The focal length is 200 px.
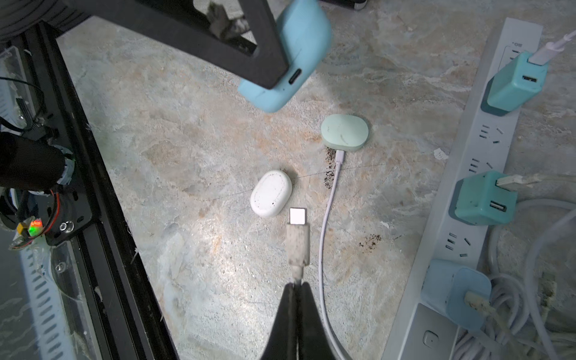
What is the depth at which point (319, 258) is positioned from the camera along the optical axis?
0.246 meters

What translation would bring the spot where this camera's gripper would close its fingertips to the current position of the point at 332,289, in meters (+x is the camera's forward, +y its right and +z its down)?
(0.144, 0.046, 0.072)

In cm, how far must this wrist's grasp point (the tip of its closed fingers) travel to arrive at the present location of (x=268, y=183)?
16.1

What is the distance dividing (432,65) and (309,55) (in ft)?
0.965

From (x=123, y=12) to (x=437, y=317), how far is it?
0.972 ft

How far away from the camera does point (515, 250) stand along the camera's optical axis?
23.1cm

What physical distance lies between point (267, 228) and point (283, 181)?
0.063m

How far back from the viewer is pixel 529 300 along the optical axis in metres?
0.213

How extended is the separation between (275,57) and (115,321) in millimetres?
344

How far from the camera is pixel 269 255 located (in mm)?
255

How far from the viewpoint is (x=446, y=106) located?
0.278m

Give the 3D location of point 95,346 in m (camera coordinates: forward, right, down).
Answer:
(0.245, -0.240, 0.189)

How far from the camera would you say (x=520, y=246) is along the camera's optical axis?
0.231m

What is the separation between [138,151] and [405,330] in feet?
1.321

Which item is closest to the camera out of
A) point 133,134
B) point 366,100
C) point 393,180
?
point 393,180

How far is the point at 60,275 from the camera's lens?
0.269 metres

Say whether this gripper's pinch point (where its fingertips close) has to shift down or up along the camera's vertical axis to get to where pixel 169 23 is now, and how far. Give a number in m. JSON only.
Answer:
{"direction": "up", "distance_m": 0.104}

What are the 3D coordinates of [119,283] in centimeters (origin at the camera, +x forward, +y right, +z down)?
(26.3, -22.7, 12.8)

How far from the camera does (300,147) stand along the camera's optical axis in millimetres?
284

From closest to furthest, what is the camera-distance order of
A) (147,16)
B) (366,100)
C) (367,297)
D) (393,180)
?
1. (147,16)
2. (367,297)
3. (393,180)
4. (366,100)

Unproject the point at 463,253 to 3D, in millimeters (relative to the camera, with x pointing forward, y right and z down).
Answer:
(207, 175, 72)

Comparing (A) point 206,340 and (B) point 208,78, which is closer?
(A) point 206,340

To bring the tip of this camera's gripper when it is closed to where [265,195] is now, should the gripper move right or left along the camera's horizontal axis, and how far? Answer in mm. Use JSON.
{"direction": "left", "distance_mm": 34}

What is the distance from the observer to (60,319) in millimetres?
255

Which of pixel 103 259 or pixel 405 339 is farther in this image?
pixel 103 259

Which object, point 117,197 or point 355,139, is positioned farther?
point 117,197

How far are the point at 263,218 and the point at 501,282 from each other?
0.274 m
